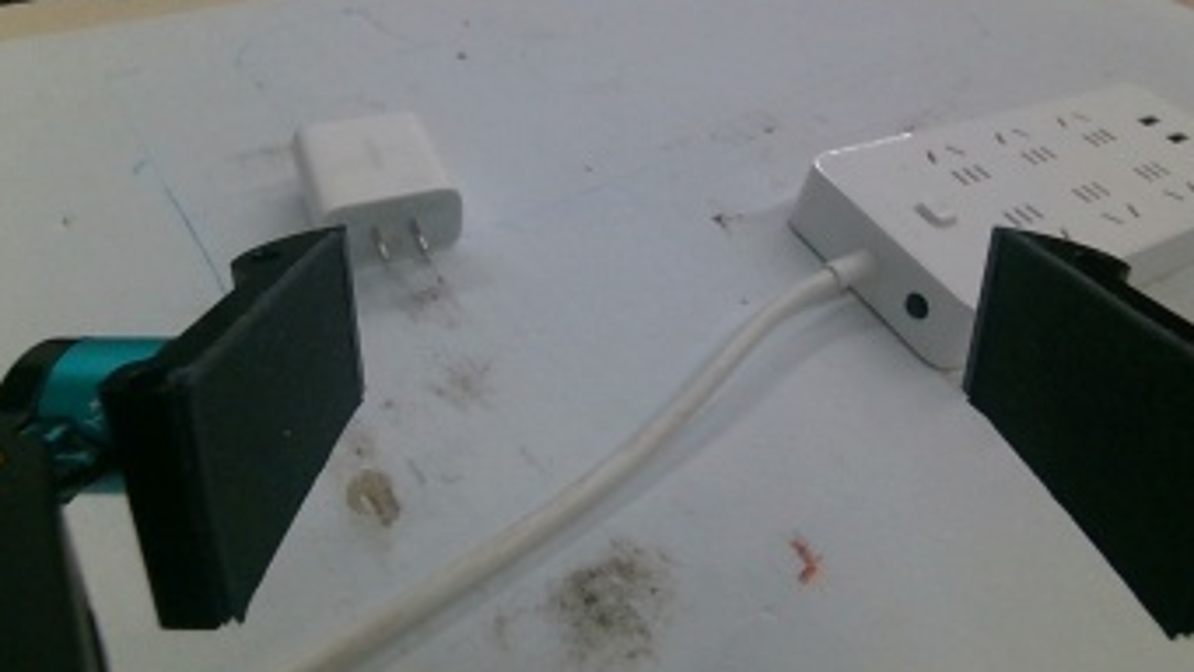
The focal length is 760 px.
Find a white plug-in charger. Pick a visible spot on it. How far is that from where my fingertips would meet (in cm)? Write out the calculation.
Where the fingertips would meet: pixel (664, 301), depth: about 11.2 cm
White plug-in charger: pixel (379, 194), depth: about 24.0 cm
Forward = object depth - fingertip depth = 24.0 - 11.2 = 12.8 cm
Right of the fingertips: about -7.8 cm
Down from the fingertips: about -2.6 cm
Distance = sqrt(forward^2 + right^2 + down^2) = sqrt(12.8^2 + (-7.8)^2 + (-2.6)^2) = 15.2 cm
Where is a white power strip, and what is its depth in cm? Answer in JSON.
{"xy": [1097, 169], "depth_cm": 30.8}
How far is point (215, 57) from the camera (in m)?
0.340
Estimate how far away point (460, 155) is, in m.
0.309
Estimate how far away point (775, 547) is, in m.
0.196
